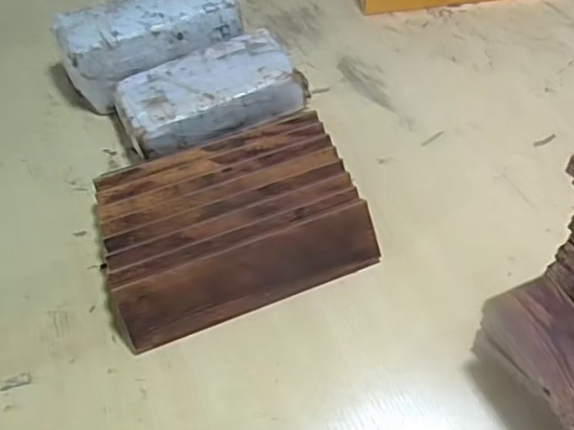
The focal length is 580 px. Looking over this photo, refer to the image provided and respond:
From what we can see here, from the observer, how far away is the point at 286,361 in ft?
1.713

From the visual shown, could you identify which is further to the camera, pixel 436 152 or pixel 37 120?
pixel 37 120

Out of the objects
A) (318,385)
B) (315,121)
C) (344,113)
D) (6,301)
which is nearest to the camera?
(318,385)

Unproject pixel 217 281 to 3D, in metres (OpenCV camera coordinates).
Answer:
(-0.065, 0.062, 0.550)

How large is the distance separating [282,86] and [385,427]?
402mm

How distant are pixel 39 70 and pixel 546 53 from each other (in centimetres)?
68.0

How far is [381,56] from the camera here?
786 millimetres

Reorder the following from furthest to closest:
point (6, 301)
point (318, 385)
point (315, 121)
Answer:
1. point (315, 121)
2. point (6, 301)
3. point (318, 385)

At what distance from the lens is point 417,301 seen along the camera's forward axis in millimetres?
556

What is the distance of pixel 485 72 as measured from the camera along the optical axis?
76.0 cm

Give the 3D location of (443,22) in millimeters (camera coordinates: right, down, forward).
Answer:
(226, -278, 835)

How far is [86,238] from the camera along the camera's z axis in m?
0.622

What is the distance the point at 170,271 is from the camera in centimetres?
54.3

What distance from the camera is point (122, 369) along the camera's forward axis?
0.525 m

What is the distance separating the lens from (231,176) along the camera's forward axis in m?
0.596

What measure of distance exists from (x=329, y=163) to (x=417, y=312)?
17.6 centimetres

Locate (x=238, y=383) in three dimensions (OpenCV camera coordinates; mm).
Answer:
(-42, 147, 508)

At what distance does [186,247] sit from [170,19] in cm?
30.2

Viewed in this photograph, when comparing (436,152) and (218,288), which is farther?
(436,152)

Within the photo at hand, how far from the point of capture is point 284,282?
1.842 feet

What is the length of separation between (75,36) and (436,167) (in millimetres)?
438

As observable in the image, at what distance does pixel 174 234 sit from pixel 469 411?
30.6cm

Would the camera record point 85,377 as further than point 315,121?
No
